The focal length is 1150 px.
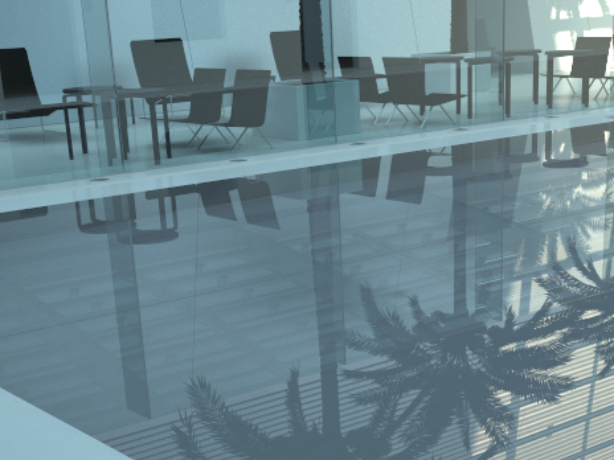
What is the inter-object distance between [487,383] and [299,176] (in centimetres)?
693

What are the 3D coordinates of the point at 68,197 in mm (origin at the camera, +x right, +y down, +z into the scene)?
(-2251, -281, 11178)

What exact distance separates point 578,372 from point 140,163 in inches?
313

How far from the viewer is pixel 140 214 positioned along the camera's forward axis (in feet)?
33.1

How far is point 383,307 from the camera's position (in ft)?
21.7

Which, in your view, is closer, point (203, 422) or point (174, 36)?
point (203, 422)

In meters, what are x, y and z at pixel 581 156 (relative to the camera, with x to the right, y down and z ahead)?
(2.89, -0.75, 12.39)

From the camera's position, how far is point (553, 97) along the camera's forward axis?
53.4 ft

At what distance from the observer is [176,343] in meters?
6.09

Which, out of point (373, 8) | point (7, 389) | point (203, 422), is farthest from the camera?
point (373, 8)

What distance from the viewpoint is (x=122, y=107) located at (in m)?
12.3

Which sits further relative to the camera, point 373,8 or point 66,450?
point 373,8

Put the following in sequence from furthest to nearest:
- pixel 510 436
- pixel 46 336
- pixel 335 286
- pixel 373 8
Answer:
pixel 373 8 → pixel 335 286 → pixel 46 336 → pixel 510 436

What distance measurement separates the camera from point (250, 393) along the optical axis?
5204 mm

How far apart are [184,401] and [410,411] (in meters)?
1.03

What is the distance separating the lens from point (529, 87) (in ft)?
52.4

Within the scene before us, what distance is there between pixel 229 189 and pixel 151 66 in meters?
1.97

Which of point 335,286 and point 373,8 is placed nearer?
point 335,286

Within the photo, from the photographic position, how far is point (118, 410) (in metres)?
5.06

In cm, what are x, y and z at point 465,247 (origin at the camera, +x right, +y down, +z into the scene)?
(110, 13, 812)

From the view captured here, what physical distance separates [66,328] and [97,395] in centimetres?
129

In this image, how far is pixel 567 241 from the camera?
8173 mm

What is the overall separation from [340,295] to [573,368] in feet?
6.34
